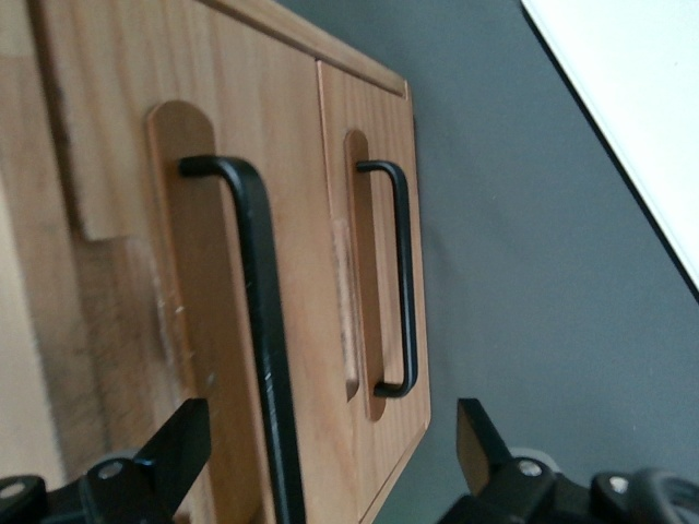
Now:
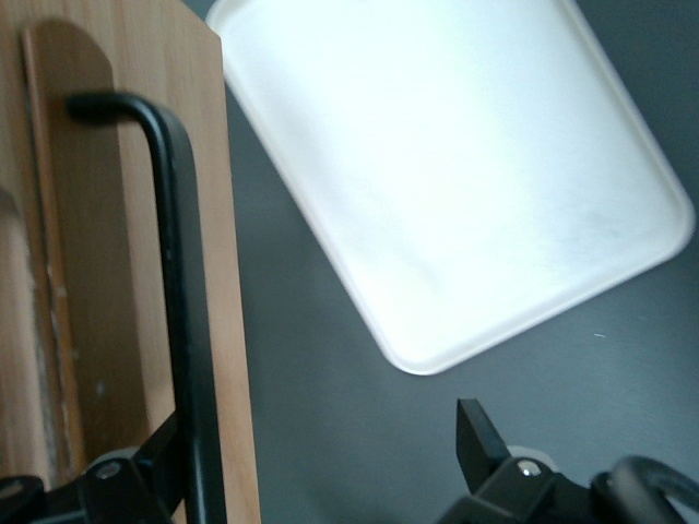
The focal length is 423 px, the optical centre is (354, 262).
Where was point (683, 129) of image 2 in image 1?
out of view
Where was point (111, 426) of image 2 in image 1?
moved
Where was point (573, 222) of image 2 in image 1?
out of view
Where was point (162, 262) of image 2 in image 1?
moved
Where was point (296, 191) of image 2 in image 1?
[620, 159]
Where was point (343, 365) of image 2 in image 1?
[664, 363]
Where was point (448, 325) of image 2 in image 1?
out of view
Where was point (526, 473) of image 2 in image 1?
on the gripper
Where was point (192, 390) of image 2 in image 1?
moved
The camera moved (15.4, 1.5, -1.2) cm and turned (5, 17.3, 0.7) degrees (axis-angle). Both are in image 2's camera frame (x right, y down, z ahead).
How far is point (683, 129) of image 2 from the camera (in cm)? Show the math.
In image 1: out of view, so can't triangulate
Estimated depth ≈ 33.4 cm
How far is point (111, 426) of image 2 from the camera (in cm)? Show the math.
In image 1: it moved, so can't triangulate
Estimated depth ≈ 13.4 cm
